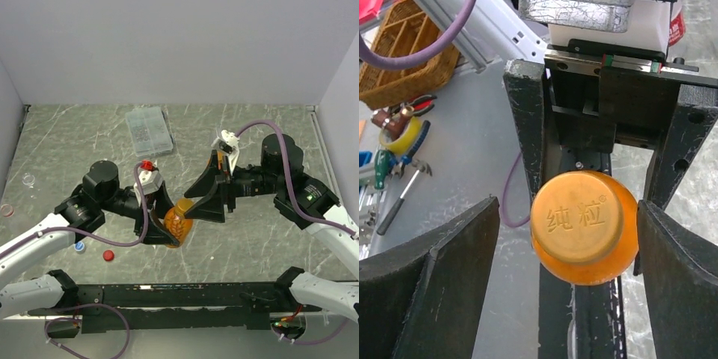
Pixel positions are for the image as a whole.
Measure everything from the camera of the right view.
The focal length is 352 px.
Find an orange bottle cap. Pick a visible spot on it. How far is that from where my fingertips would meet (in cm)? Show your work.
Where the fingertips would meet: at (565, 207), depth ≈ 14.9 cm
Orange bottle cap: at (582, 217), depth ≈ 14.6 cm
Ahead = object depth − fingertip depth = 14.6 − 14.9 = -0.3 cm
Right of the fingertips ≈ 0.7 cm
Down from the fingertips ≈ 0.4 cm
Straight-line distance = √(ahead² + right² + down²) = √((-0.3)² + 0.7² + 0.4²) = 0.9 cm
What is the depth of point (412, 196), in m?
0.717
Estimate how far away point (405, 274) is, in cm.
7.2
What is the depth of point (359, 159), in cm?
165.7
